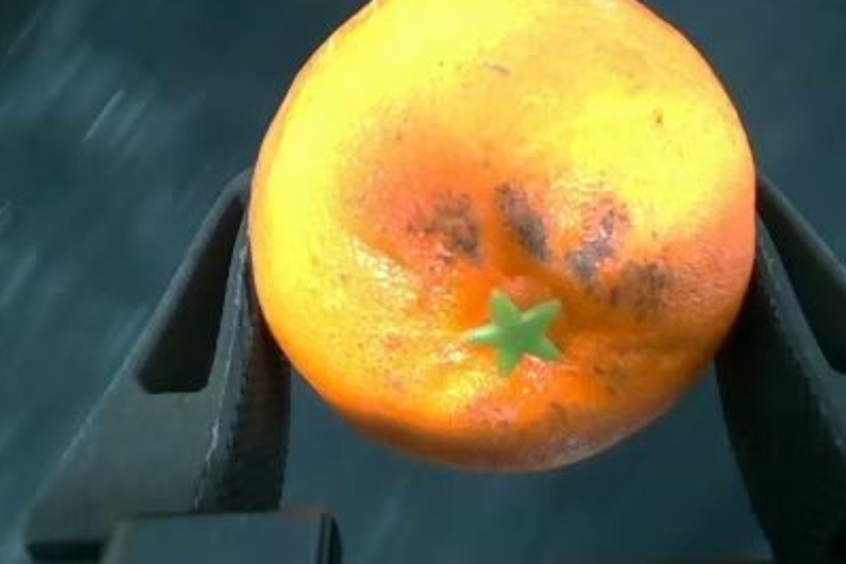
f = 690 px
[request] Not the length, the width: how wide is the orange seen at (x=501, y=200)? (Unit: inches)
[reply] 2.5 inches
